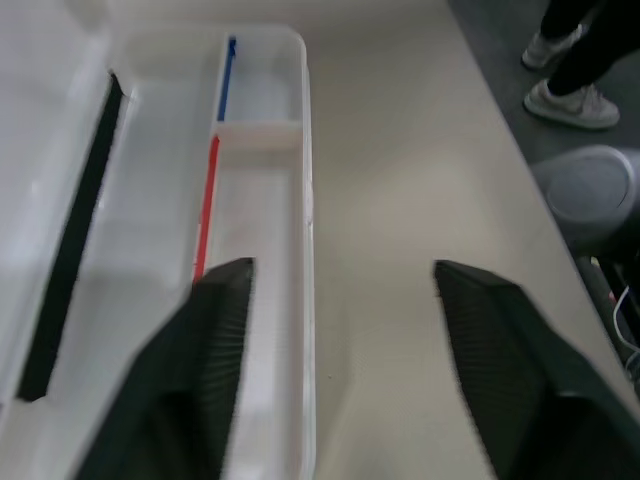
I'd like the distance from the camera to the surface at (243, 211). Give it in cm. Approximately 16.1 cm.
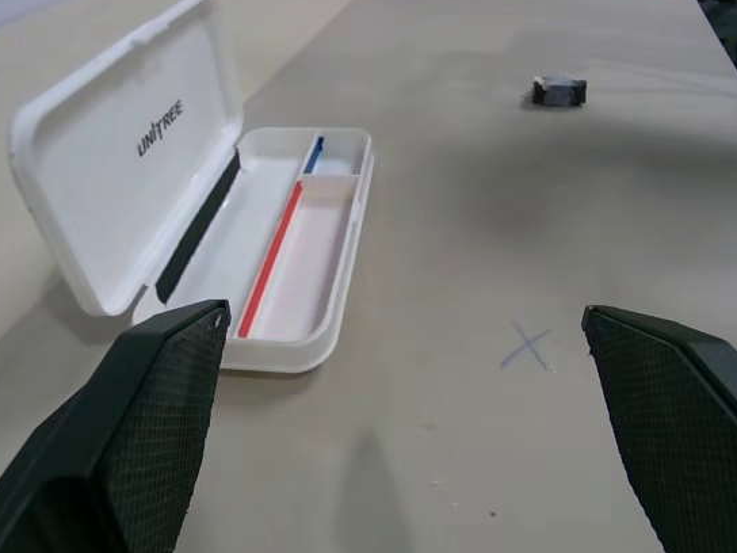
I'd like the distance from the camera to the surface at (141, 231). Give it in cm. Approximately 23.4 cm.
